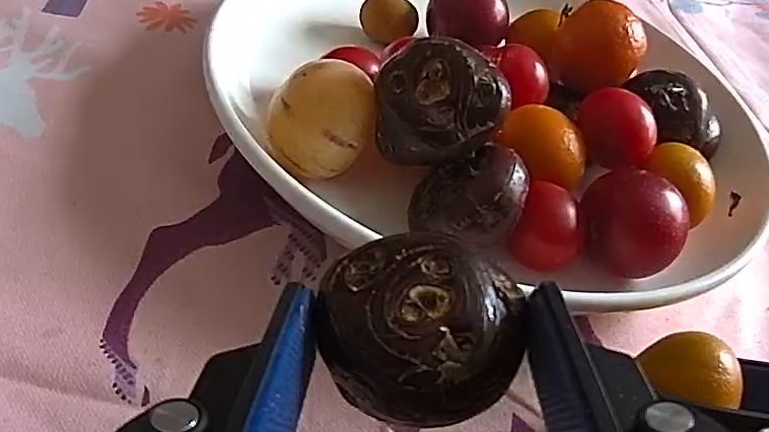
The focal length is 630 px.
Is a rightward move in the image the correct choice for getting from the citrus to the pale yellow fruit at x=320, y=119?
No.
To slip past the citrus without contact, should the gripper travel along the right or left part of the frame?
Left.
